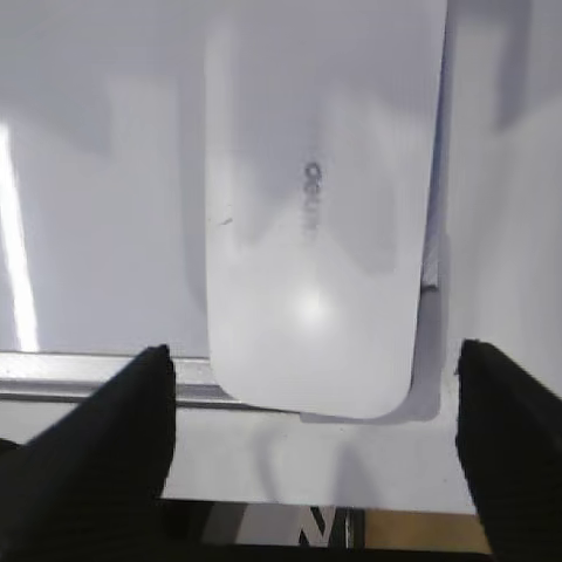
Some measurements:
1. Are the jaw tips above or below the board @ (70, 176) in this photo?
below
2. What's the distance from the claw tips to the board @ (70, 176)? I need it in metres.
0.129 meters
